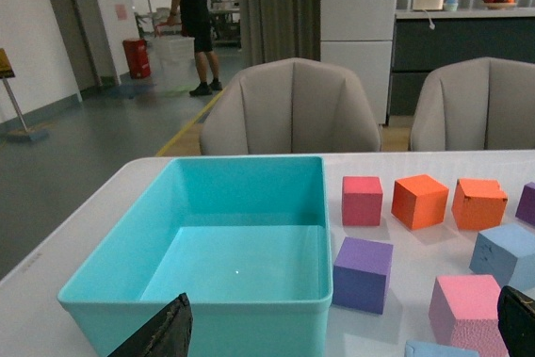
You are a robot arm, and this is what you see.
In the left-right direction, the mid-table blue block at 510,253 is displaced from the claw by 23.1 centimetres right.
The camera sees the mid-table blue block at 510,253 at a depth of 42.5 centimetres.
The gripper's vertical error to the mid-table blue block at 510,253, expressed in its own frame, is 18.4 centimetres down.
